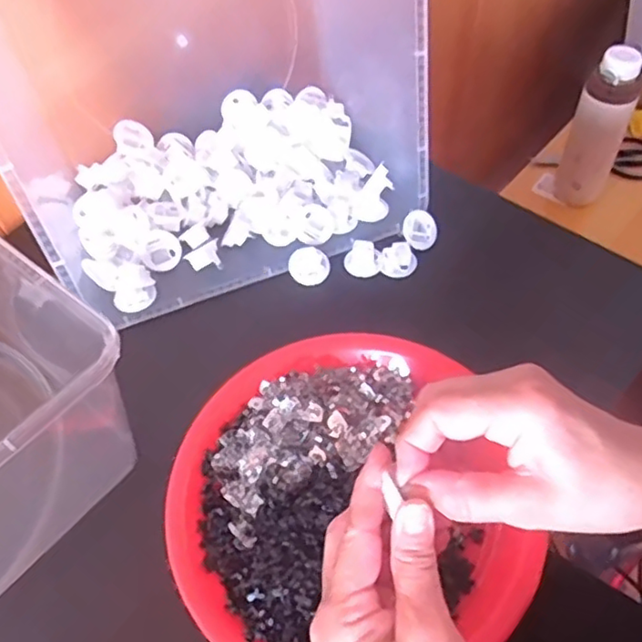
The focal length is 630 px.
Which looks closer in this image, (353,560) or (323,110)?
(353,560)

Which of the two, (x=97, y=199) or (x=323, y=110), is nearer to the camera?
(x=97, y=199)

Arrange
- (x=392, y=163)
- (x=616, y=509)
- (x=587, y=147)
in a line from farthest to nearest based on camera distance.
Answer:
(x=587, y=147)
(x=392, y=163)
(x=616, y=509)

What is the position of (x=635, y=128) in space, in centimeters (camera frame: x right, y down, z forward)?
(51.7, -31.4, 101.2)

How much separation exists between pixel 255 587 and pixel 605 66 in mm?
731

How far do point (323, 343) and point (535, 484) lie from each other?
0.710 feet

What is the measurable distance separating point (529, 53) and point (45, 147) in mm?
1131

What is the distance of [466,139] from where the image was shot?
4.990 feet

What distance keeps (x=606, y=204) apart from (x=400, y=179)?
49.3cm

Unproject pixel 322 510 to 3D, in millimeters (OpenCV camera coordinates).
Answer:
(2, 115, 376)

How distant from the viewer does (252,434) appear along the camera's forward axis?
41.9 centimetres

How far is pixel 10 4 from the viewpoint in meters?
0.477

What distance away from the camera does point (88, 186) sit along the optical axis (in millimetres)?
552

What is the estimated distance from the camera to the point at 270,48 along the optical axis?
56.8cm

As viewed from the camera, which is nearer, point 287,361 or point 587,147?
point 287,361

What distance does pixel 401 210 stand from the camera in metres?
0.554

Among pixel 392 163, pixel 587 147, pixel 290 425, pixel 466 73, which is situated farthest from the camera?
pixel 466 73

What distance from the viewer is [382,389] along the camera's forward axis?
1.462ft

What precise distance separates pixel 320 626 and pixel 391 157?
1.398 feet

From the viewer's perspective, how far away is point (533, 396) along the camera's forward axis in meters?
0.266

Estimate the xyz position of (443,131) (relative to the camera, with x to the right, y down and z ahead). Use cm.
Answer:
(29.8, -45.3, 150.5)

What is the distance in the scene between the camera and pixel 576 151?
0.873 meters

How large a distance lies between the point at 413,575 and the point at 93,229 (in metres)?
0.391
